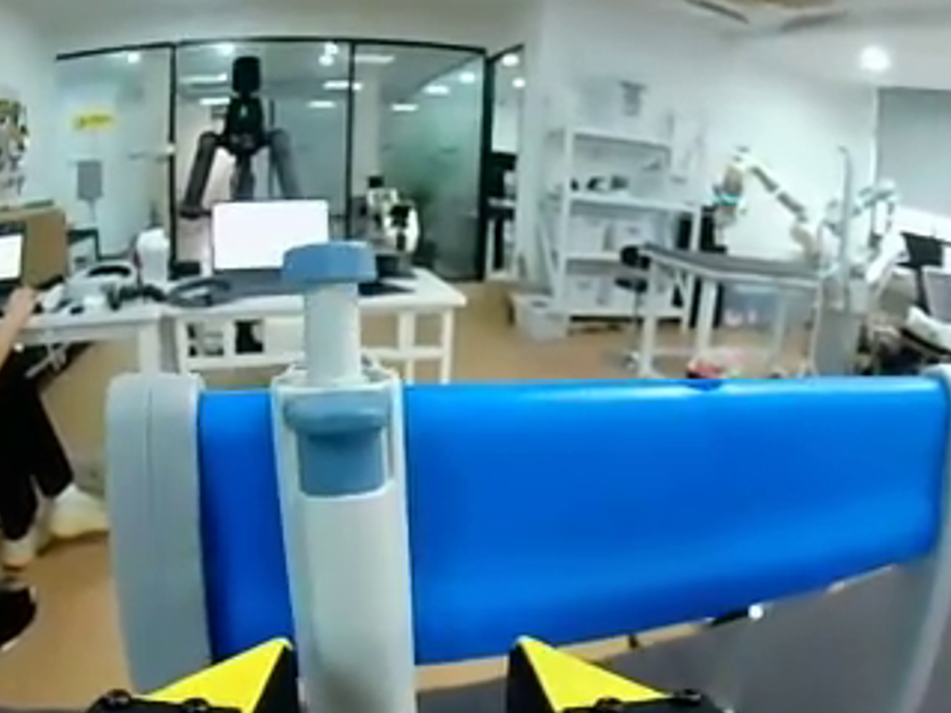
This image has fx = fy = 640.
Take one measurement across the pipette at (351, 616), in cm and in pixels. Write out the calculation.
Real size ~ 2.4 cm
Endpoints: (292, 621), (414, 612)
Size in pixels = sqrt((414 - 292)**2 + (621 - 612)**2) = 122 px
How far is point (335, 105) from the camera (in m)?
5.218
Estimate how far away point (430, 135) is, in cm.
546.3
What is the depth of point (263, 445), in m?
0.134
